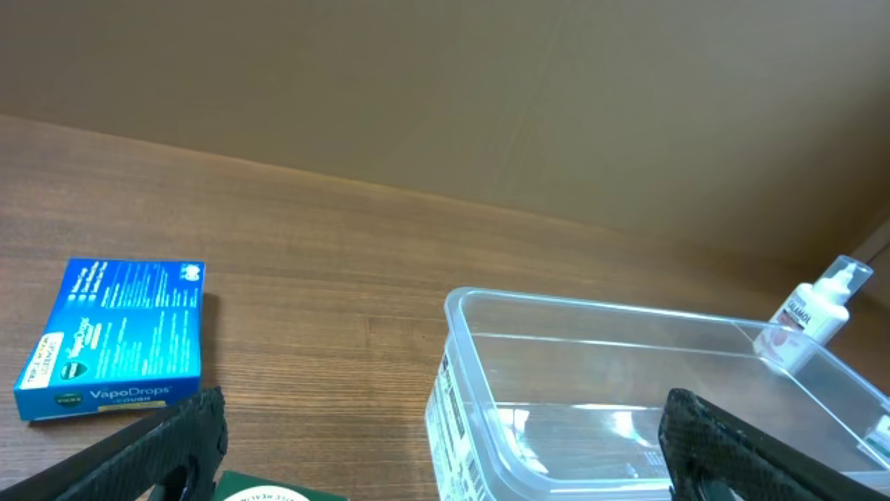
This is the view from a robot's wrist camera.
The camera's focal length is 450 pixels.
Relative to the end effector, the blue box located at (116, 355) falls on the left.
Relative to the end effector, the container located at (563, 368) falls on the right.
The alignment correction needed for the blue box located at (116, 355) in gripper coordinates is 7.2 inches left and 3.5 inches down.
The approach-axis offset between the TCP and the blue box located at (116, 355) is 5.0 inches.
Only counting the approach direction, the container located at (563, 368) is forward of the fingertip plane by 7.7 inches.
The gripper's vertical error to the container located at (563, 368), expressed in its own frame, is 6.1 inches down.
